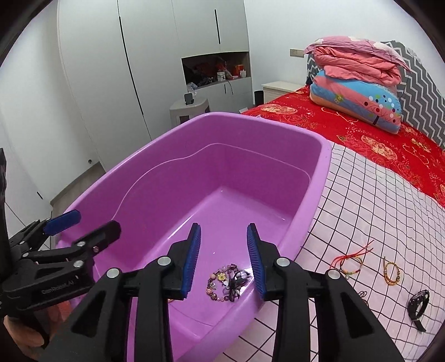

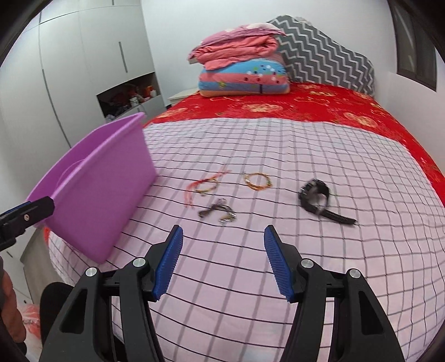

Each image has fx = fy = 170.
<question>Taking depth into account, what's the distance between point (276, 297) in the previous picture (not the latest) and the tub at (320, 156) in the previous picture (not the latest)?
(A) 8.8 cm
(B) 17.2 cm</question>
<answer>(B) 17.2 cm</answer>
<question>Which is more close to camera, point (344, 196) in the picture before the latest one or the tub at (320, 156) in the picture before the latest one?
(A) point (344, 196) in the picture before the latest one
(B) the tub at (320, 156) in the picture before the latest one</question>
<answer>(B) the tub at (320, 156) in the picture before the latest one</answer>
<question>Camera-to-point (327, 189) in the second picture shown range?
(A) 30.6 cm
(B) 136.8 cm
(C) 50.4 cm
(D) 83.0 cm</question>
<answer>(A) 30.6 cm</answer>
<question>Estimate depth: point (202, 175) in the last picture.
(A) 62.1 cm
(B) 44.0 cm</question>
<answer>(B) 44.0 cm</answer>
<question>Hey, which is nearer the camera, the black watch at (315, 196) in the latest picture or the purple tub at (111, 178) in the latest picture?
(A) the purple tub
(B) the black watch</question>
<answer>(A) the purple tub</answer>
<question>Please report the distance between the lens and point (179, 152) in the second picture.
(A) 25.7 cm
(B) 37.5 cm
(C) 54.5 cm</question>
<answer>(C) 54.5 cm</answer>
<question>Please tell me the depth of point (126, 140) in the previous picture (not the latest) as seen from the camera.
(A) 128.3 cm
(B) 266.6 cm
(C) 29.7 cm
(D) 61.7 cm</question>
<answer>(A) 128.3 cm</answer>
